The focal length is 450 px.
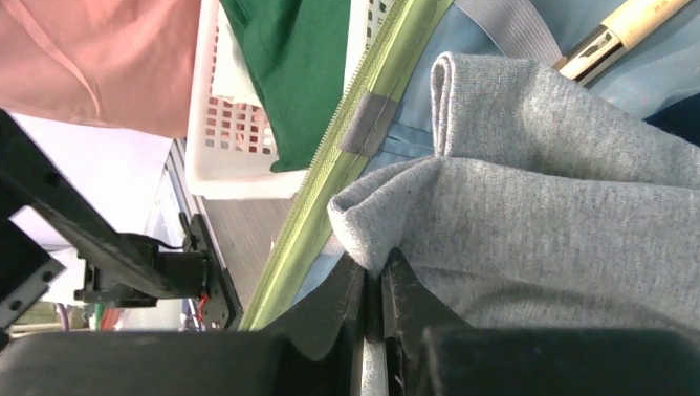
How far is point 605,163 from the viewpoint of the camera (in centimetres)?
13.2

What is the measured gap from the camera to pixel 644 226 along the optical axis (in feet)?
0.386

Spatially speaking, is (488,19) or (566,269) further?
(488,19)

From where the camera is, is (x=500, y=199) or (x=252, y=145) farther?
(x=252, y=145)

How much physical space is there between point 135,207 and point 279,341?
95.5 cm

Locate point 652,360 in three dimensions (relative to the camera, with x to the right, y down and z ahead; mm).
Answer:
(22, 12, 30)

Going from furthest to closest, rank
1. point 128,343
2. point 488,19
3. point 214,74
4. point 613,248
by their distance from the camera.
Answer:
point 214,74 → point 488,19 → point 613,248 → point 128,343

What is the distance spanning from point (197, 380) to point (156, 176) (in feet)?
3.021

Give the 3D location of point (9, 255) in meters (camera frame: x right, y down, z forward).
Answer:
(-0.176, 0.030, 0.246)

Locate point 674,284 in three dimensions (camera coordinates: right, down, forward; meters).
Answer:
(0.090, 0.024, 0.118)

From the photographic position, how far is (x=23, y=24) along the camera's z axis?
16.88 inches

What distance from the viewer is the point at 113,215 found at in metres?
0.888

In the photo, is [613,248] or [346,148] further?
[346,148]

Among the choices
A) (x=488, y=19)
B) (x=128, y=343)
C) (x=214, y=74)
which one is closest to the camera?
(x=128, y=343)

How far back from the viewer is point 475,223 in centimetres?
13.1

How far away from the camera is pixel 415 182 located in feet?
0.431

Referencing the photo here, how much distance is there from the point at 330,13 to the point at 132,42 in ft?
0.794

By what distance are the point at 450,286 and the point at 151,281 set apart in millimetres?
168

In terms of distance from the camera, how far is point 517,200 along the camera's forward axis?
126mm

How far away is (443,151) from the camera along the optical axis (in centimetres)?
13.7

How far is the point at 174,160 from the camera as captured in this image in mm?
835

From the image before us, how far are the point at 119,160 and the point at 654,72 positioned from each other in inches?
33.02

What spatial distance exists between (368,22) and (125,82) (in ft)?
1.007
